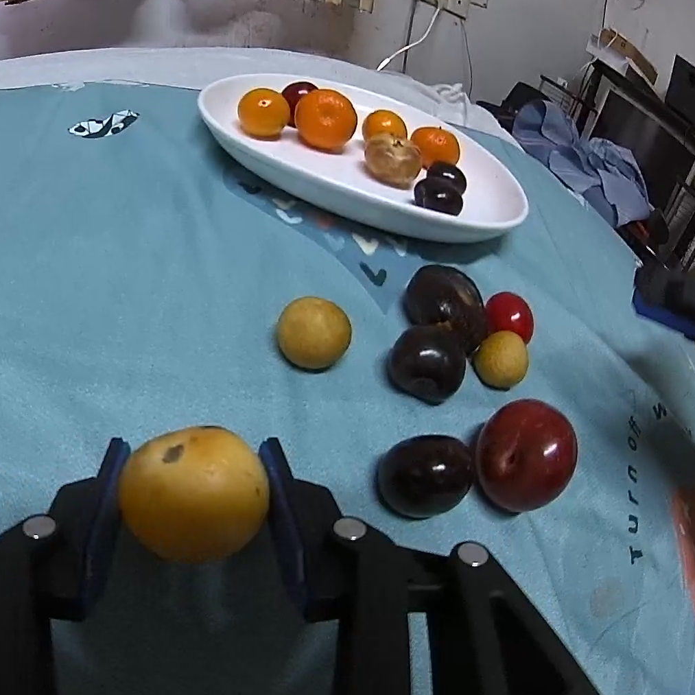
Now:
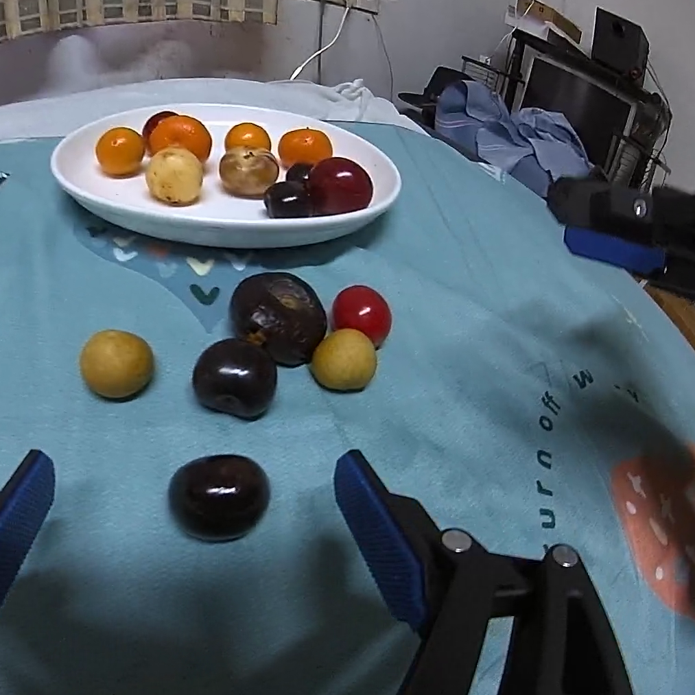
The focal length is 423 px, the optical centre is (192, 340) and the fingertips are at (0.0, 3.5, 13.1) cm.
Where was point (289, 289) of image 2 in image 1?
[463, 284]
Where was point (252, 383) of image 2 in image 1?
[449, 370]
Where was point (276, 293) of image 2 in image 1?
[455, 286]
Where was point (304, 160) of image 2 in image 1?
[440, 159]
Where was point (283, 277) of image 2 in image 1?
[455, 272]
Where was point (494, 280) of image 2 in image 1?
[593, 305]
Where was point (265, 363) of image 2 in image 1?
[457, 353]
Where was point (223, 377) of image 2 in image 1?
[424, 360]
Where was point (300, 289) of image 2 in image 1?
[470, 287]
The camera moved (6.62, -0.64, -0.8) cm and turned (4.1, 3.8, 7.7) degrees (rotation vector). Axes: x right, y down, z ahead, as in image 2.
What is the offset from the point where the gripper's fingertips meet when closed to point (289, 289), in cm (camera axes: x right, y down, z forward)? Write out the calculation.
Same point in image 1: (463, 284)
Lens distortion: too large to triangulate
Depth ≈ 18.2 cm
Right of the camera = (x - centre x) · depth / focal length = (289 - 192) · 18.2 / 423 = 4.2 cm
Down from the camera = (y - centre y) · depth / focal length = (289 - 340) · 18.2 / 423 = -2.2 cm
From the fingertips = (right, down, depth) - fingertips = (4.2, -2.2, 18.2) - (0.0, 3.5, 13.1) = (4.2, -5.7, 5.1) cm
Between the fingers? no
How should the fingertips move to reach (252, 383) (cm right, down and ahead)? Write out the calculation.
Same point in image 1: (449, 370)
Lens distortion: too large to triangulate
Depth ≈ 14.9 cm
Right of the camera = (x - centre x) · depth / focal length = (252 - 192) · 14.9 / 423 = 2.1 cm
Down from the camera = (y - centre y) · depth / focal length = (383 - 340) · 14.9 / 423 = 1.5 cm
From the fingertips = (right, down, depth) - fingertips = (2.1, 1.5, 14.9) - (0.0, 3.5, 13.1) = (2.1, -2.0, 1.8) cm
Between the fingers? no
